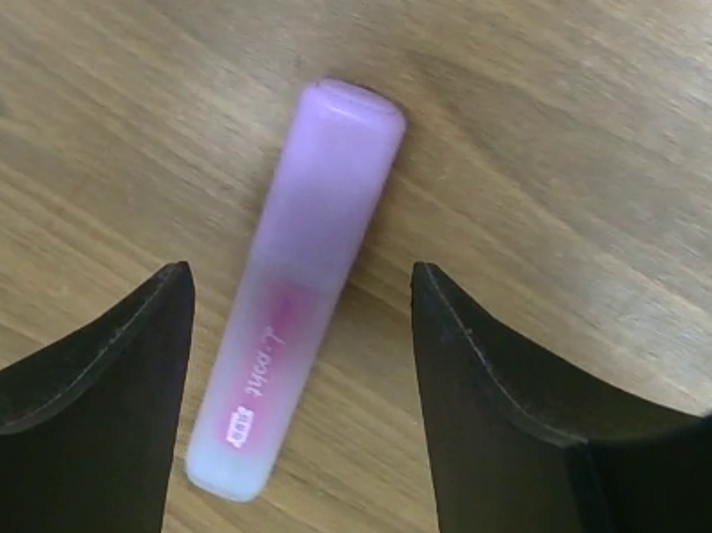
Q: What's the approach distance from the fingertips to the purple marker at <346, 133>? Measure in mm.
A: 24
Q: For alignment with the purple marker, what lateral step should the arm take? Measure in mm. Use signs: + is right.
A: 10
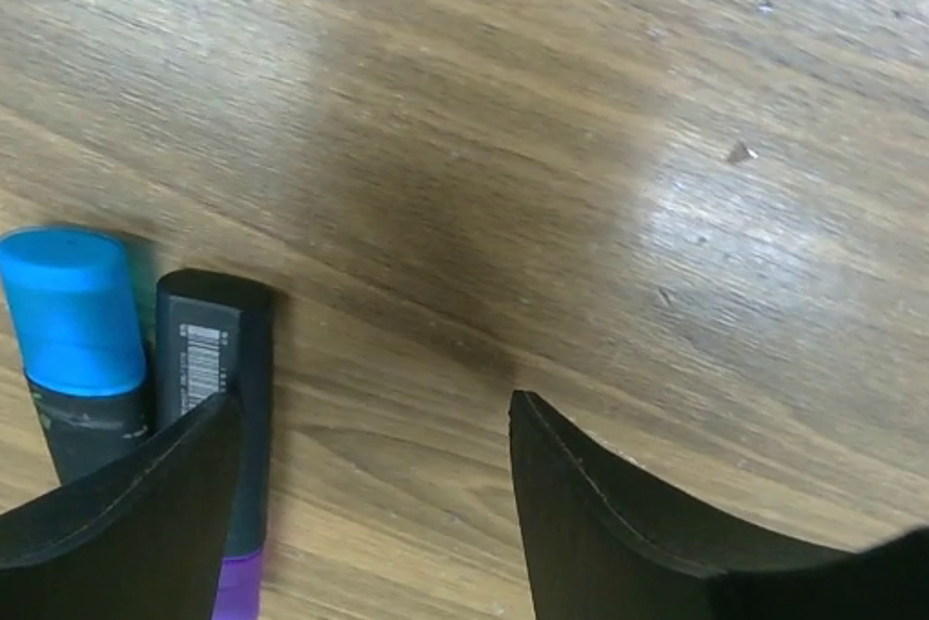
Q: What's the approach distance from the fingertips to the marker at <62, 274>? Measure in mm.
A: 14
Q: For alignment with the marker at <62, 274>, what lateral step should the arm take? Measure in mm. Use signs: + is right.
A: -59
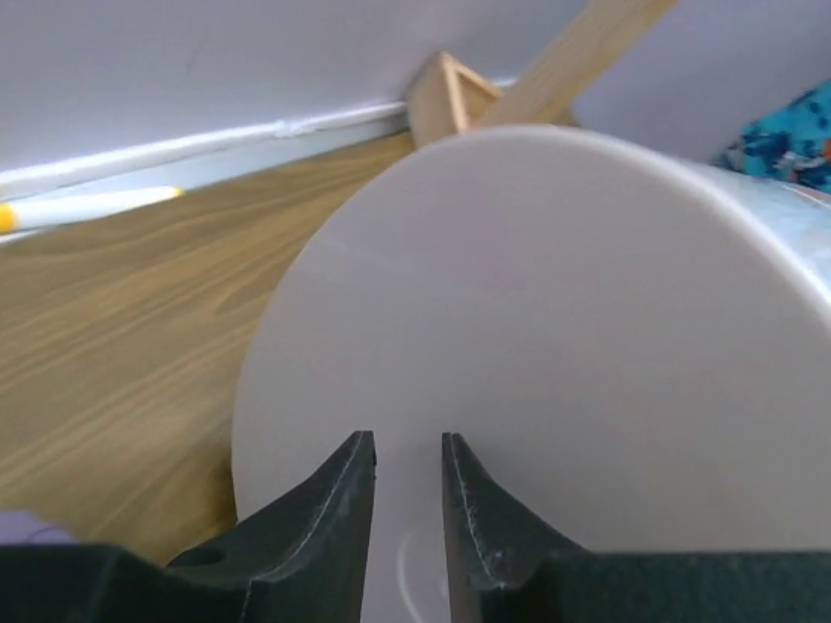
Q: What's the approach distance from the fingertips to the marker? Measure in mm.
A: 158
Q: For alignment with the marker, what lateral step should the arm take? Measure in mm. Count right as positive.
A: -191
